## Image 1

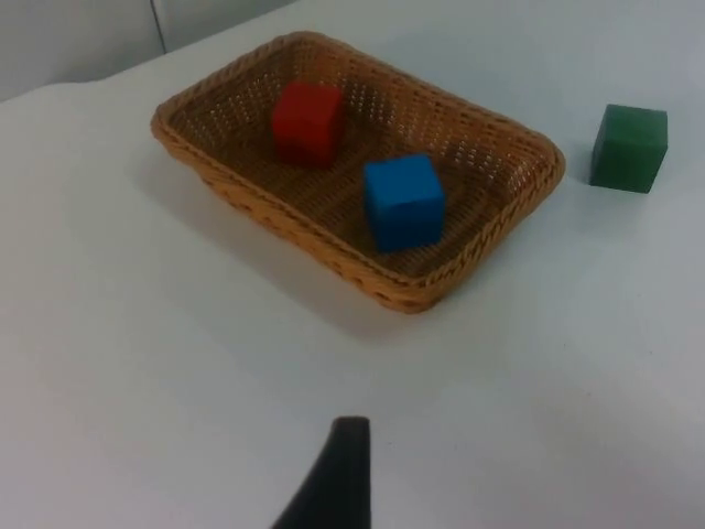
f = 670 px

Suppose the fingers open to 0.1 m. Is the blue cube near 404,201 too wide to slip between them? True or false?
False.
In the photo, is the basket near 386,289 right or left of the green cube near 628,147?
Left.
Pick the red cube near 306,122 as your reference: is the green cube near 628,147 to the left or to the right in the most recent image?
Right.
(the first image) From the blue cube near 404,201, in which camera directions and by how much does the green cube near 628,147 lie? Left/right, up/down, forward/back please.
0.183 m to the right; 0.049 m up; 0.059 m forward.
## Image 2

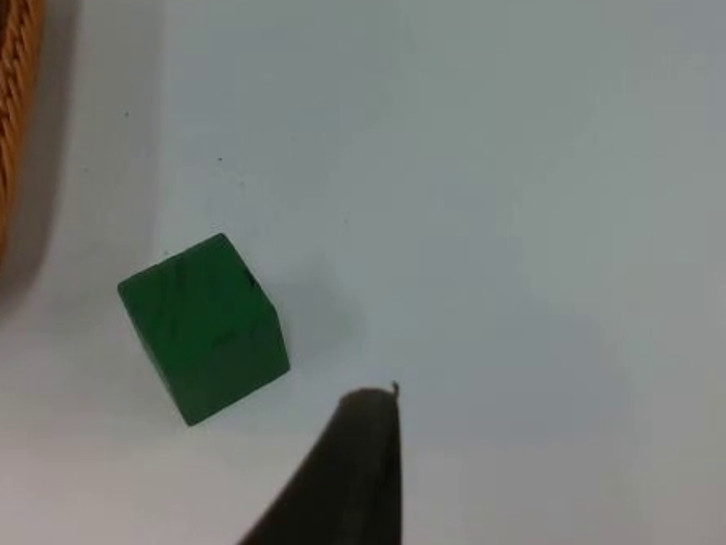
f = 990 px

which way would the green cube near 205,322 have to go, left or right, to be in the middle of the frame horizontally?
Right.
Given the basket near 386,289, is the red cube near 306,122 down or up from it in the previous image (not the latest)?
Up.
